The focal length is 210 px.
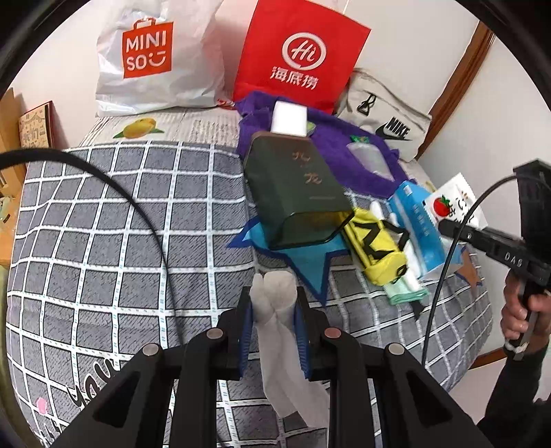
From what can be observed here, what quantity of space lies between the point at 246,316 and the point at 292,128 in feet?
0.88

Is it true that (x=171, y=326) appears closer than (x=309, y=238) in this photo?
Yes

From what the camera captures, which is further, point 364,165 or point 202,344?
point 364,165

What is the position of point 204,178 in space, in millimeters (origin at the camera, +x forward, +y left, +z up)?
(227, 77, 70)

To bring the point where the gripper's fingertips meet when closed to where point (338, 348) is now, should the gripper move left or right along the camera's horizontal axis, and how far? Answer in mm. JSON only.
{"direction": "right", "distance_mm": 25}

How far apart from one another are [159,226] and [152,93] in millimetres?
251

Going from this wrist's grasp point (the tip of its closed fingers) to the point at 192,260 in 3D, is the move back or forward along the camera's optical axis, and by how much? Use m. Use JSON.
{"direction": "forward", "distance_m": 0.049}

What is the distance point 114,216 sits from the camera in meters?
0.17

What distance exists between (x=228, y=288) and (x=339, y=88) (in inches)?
17.51

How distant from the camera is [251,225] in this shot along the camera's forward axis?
21.4cm

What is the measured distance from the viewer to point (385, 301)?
213mm

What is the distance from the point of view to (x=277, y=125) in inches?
10.58

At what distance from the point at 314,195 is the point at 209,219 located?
0.10m

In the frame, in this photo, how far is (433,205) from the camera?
0.18 meters

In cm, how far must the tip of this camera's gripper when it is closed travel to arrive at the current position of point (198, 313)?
6.7

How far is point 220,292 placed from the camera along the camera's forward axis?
170 millimetres

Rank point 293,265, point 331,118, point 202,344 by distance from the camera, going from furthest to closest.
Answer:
point 331,118, point 293,265, point 202,344

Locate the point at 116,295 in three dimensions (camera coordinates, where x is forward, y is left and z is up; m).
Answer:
(0.138, 0.130, -0.046)

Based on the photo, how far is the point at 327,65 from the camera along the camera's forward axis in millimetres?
308

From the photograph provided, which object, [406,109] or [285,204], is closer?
[285,204]

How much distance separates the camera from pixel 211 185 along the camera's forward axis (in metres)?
0.23

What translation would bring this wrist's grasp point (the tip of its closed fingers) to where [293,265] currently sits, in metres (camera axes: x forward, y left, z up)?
(0.080, -0.022, 0.009)

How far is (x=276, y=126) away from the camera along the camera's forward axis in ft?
0.88

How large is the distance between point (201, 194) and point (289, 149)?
106mm

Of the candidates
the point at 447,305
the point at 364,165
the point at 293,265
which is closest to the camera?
the point at 293,265

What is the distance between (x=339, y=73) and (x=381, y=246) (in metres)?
0.37

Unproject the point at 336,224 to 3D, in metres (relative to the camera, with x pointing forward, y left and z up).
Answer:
(0.207, -0.066, 0.015)
